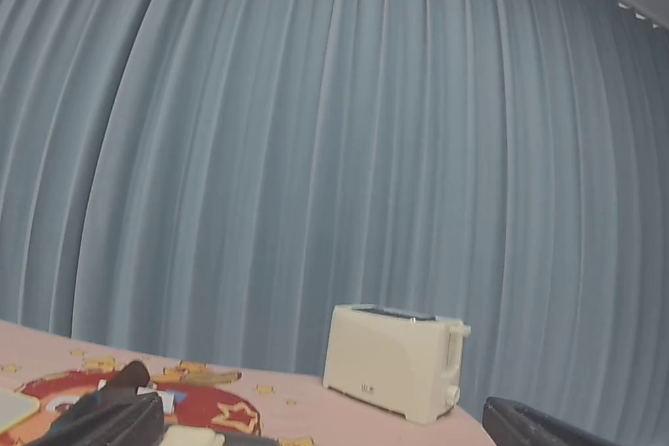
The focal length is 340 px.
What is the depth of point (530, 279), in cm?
127.7
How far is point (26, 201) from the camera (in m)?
1.102
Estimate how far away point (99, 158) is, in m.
1.109
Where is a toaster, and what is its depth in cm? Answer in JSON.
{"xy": [398, 361], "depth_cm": 52.3}
